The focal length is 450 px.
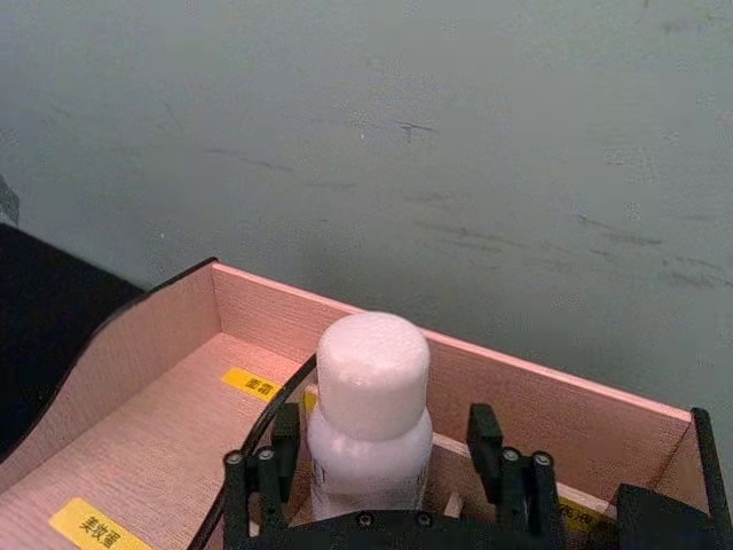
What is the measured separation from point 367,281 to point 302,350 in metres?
0.083

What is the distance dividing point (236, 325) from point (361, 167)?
135 millimetres

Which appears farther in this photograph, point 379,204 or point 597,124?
point 379,204

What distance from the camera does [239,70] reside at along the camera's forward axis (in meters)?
0.317

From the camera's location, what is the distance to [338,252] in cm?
34.3

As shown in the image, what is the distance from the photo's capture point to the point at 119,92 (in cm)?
39.7

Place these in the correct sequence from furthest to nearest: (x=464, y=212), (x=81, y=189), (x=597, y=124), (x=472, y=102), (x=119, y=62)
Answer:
(x=81, y=189) > (x=119, y=62) > (x=464, y=212) > (x=472, y=102) > (x=597, y=124)

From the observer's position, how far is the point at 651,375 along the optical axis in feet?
0.846

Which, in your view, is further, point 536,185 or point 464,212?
point 464,212

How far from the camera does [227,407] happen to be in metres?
0.256

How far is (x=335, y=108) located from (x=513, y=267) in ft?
0.497

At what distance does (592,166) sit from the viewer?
22.7 cm

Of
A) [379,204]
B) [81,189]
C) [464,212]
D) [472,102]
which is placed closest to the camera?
[472,102]

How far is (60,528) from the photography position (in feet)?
0.634

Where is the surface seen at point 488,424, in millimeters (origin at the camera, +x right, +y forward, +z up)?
(41, 149, -50)

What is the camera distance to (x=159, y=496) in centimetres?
20.7

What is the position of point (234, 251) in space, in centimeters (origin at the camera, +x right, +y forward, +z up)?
(-11.8, 40.9, 2.1)

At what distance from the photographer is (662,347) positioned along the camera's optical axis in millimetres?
248

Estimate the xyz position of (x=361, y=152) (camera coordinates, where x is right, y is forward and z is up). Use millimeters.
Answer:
(-2, 294, 80)

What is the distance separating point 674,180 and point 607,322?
86mm

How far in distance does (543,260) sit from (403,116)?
11.8 centimetres

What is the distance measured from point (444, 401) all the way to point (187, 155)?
0.297m

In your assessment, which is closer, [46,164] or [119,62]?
[119,62]
